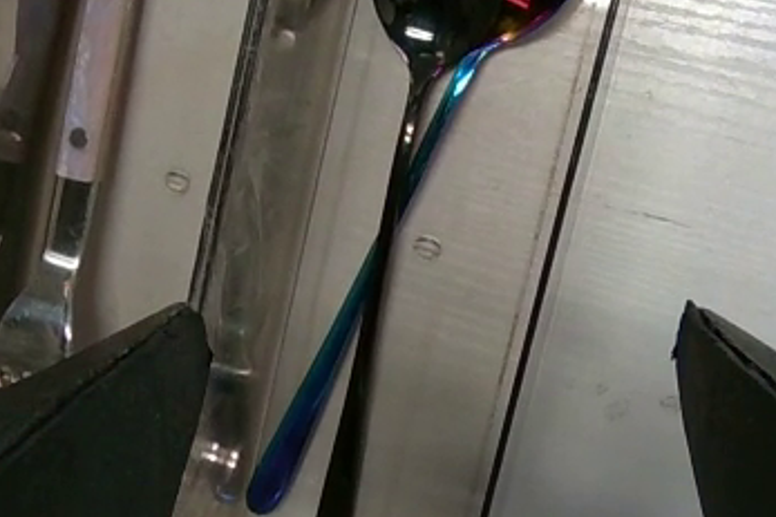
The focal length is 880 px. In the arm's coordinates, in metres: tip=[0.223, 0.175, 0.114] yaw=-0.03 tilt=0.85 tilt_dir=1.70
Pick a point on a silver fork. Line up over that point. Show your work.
Silver fork: pixel (36, 327)
Where the gripper would land: (520, 269)
Error right in the image ~ -0.143 m
Error up in the image ~ -0.020 m
Image right, in the arm's axes = (cos(yaw), sin(yaw)) = (cos(-0.03), sin(-0.03)) = (1.000, -0.030)
Image up, in the arm's axes = (-sin(yaw), cos(yaw)) = (0.030, 1.000)
Move = error right * image right + error up * image up = -0.143 * (1.000, -0.030) + (-0.020) * (0.030, 1.000) = (-0.144, -0.016) m
New position = tip + move = (0.223, 0.175) + (-0.144, -0.016) = (0.079, 0.159) m
Length of the move = sqrt((-0.144)**2 + (-0.016)**2) = 0.145 m
Lined up to begin with (within 0.02 m)? 0.145 >= 0.02, so no
